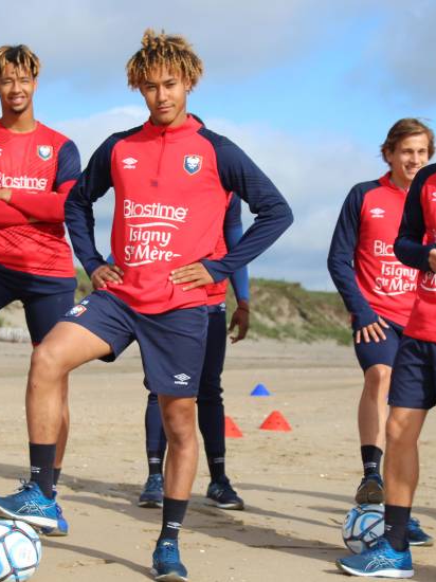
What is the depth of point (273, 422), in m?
14.078
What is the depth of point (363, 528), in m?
6.641
